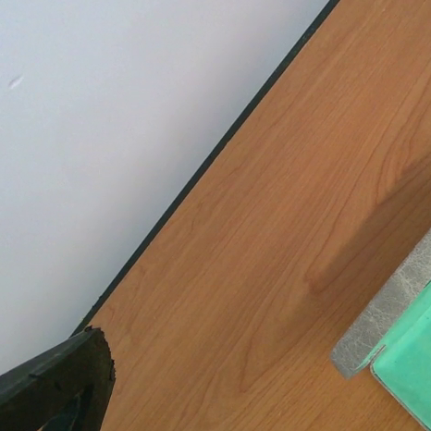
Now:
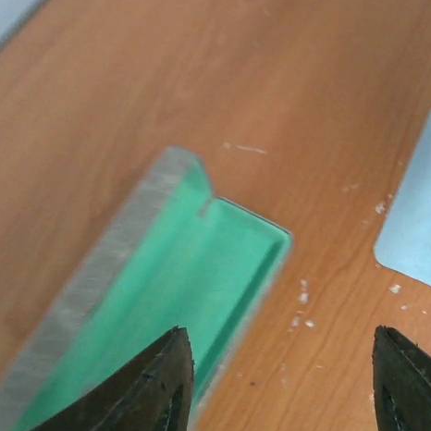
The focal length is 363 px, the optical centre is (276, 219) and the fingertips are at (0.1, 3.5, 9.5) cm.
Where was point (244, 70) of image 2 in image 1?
out of view
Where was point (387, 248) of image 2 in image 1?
out of view
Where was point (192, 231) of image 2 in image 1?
out of view
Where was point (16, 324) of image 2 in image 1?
[312, 283]
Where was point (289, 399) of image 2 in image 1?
out of view
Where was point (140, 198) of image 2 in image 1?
out of view
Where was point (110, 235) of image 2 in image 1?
out of view
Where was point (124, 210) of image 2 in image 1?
out of view
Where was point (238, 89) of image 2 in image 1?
out of view
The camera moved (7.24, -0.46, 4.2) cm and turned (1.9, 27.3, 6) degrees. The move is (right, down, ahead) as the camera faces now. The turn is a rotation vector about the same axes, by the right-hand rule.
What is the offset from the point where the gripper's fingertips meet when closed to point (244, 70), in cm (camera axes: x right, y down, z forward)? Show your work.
In image 1: out of view, so can't triangulate
Depth by eye ≈ 30.4 cm
Right of the camera = (x − centre x) × depth / focal length = (244 − 276) × 30.4 / 363 = -2.7 cm
Down from the camera = (y − centre y) × depth / focal length = (70 − 219) × 30.4 / 363 = -12.5 cm
From the fingertips = (right, down, depth) − fingertips = (-2.7, -12.5, 30.4) − (0.1, 3.5, 9.5) = (-2.8, -16.0, 20.9) cm
Between the fingers? no
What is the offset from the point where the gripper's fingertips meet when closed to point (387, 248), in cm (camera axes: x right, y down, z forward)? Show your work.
In image 1: out of view, so can't triangulate
Depth by eye ≈ 24.1 cm
Right of the camera = (x − centre x) × depth / focal length = (387 − 276) × 24.1 / 363 = 7.4 cm
Down from the camera = (y − centre y) × depth / focal length = (248 − 219) × 24.1 / 363 = 1.9 cm
From the fingertips = (right, down, depth) − fingertips = (7.4, 1.9, 24.1) − (0.1, 3.5, 9.5) = (7.3, -1.6, 14.6) cm
Between the fingers? no
